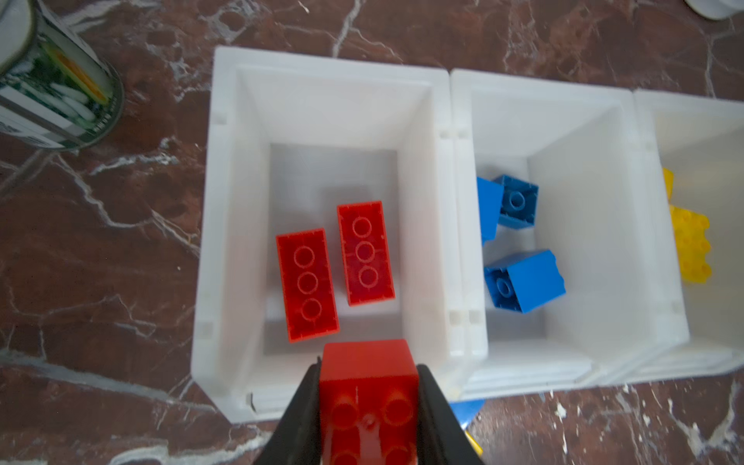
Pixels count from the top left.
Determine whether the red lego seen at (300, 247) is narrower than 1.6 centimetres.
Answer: nope
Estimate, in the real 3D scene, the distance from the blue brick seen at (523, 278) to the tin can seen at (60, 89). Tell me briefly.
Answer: Estimated: 30.7 centimetres.
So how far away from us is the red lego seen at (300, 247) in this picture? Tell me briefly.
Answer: 17.2 centimetres or so.
